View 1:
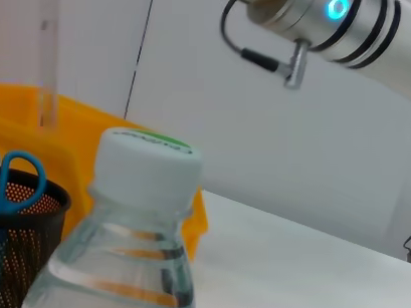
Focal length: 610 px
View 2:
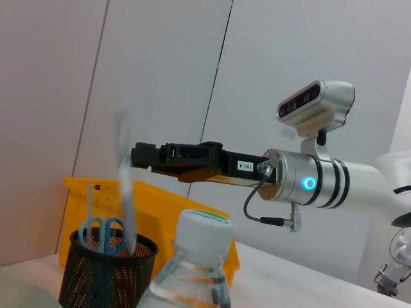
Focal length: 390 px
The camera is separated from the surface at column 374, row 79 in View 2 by 81 cm.
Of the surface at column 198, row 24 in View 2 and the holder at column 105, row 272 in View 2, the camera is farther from the surface at column 198, row 24 in View 2.
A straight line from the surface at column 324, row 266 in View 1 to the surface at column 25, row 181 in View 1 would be 40 cm long.
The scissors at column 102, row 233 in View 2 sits 38 cm from the camera.
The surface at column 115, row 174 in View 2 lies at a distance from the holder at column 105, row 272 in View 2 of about 34 cm.
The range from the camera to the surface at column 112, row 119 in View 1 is 53 cm.
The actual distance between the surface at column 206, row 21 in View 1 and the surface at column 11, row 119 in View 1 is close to 38 cm.
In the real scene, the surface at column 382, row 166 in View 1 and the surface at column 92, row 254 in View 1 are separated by 71 cm, point to point.
